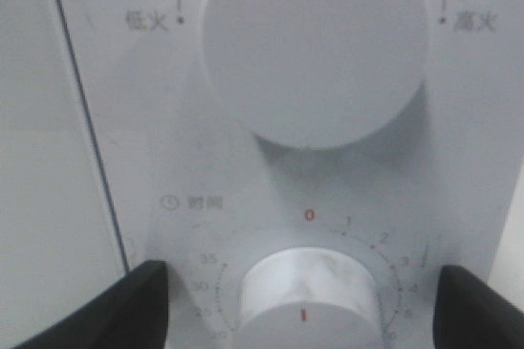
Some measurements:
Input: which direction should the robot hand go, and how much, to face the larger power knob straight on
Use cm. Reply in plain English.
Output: Aligning the claw with the larger power knob in the gripper frame takes 0.1 cm to the right and 6.4 cm up.
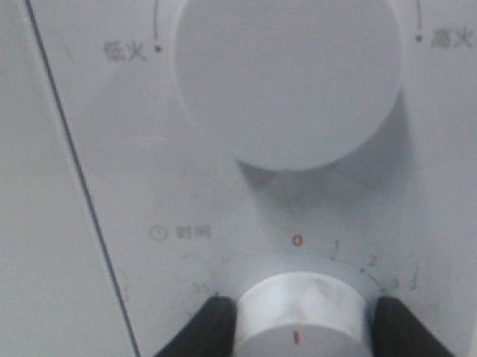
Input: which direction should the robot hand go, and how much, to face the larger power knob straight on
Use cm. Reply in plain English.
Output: Aligning the claw with the larger power knob in the gripper frame takes 0.3 cm to the left and 6.5 cm up.
